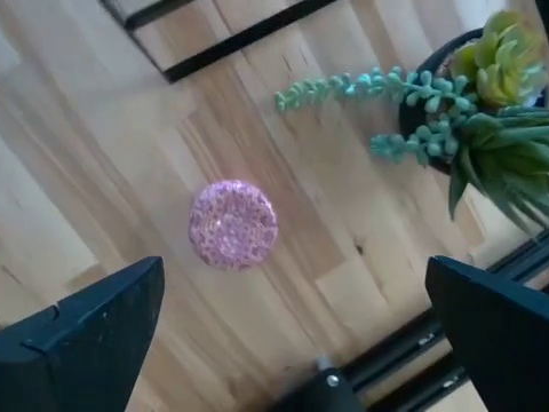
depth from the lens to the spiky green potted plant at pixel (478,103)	23.4 centimeters
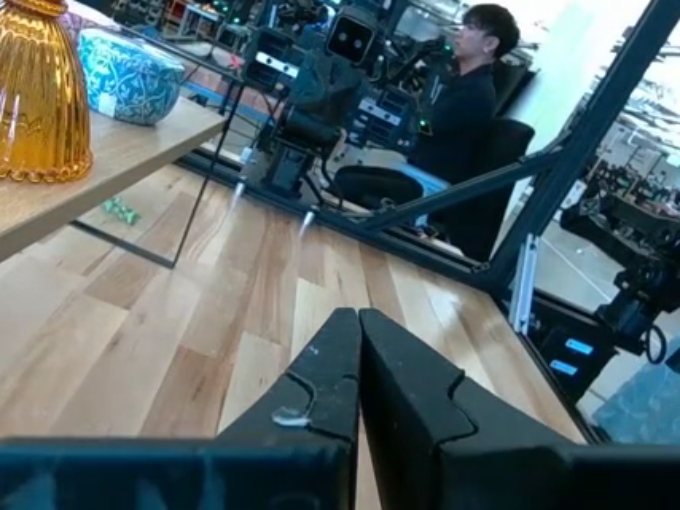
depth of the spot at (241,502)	3.6 centimeters
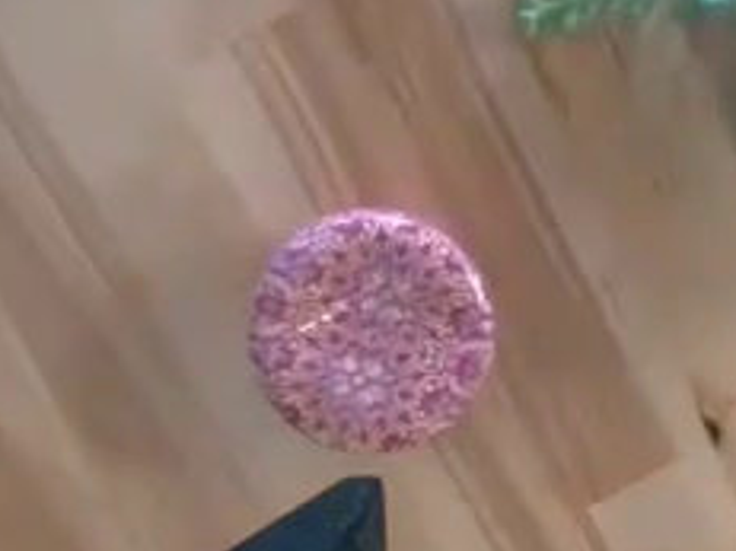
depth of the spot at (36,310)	29.8 centimeters
